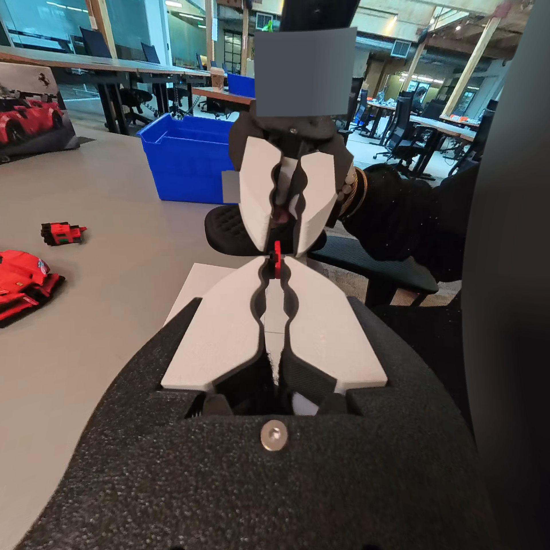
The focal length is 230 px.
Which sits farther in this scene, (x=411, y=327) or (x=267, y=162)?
(x=411, y=327)

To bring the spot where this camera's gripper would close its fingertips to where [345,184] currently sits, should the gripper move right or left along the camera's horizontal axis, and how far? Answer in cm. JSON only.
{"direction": "right", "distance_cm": 7.8}

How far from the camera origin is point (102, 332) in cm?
19.9

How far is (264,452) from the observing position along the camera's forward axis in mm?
47

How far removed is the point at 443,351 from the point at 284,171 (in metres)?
0.216

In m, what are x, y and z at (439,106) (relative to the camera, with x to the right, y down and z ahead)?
(3.054, -3.134, 4.290)

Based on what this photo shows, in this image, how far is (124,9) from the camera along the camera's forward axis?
174.47 inches

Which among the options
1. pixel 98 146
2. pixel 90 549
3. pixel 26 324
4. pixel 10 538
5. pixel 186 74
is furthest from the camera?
pixel 186 74

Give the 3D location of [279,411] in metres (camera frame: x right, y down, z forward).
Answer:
(0.003, 0.100, 0.170)

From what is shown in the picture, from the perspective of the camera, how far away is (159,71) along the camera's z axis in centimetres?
277.6

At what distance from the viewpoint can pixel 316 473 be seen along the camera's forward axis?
1.75 inches

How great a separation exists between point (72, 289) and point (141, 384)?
0.233 meters

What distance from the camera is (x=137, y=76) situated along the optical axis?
261.8 centimetres

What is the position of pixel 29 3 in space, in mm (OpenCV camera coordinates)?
(-3699, -4087, 3471)

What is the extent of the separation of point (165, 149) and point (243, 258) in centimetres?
20.6

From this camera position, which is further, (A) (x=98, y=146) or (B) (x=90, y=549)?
(A) (x=98, y=146)

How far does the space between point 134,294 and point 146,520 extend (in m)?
0.232

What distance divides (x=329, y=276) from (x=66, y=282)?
4.414ft

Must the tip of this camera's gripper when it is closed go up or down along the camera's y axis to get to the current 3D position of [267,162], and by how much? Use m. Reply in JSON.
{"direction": "up", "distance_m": 0.070}

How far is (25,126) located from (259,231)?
627 millimetres

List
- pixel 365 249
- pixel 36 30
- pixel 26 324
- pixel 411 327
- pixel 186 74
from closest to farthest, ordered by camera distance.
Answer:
1. pixel 26 324
2. pixel 411 327
3. pixel 365 249
4. pixel 186 74
5. pixel 36 30

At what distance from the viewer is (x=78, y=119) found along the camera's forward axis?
10.667 ft

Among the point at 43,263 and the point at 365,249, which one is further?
the point at 365,249

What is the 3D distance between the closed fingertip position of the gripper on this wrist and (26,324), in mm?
220

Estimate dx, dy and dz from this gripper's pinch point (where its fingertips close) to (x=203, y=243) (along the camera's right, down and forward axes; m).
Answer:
(-0.099, -0.035, 0.177)

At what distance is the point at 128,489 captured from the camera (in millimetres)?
43

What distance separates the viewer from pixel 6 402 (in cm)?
15.1
